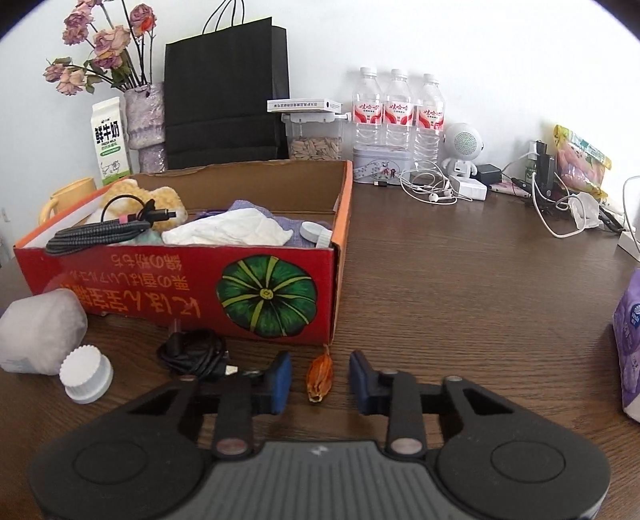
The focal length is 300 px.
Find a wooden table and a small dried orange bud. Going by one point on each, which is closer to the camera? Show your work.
Wooden table: pixel (459, 281), depth ≈ 25.0 cm
Small dried orange bud: pixel (320, 375), depth ≈ 15.5 cm
Compare the depths: 15.5 < 25.0
Closer: small dried orange bud
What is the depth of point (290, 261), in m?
0.149
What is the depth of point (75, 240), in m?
0.146
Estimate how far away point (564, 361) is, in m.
0.163
